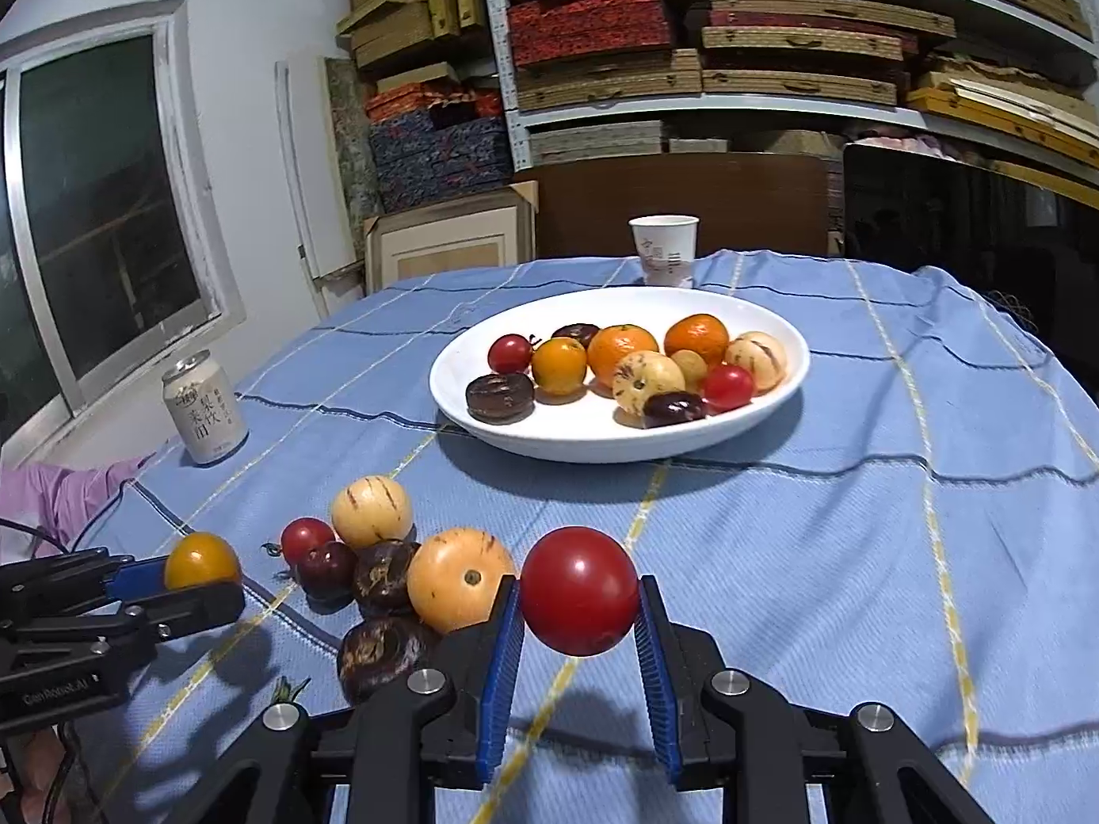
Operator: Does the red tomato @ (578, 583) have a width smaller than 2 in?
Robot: yes
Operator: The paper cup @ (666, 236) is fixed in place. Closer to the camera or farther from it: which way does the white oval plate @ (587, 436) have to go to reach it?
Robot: farther
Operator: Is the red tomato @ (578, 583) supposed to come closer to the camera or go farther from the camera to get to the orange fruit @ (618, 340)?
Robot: farther
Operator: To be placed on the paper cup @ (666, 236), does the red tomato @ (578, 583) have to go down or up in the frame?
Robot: up
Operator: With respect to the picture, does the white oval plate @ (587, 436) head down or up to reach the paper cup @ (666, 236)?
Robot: up
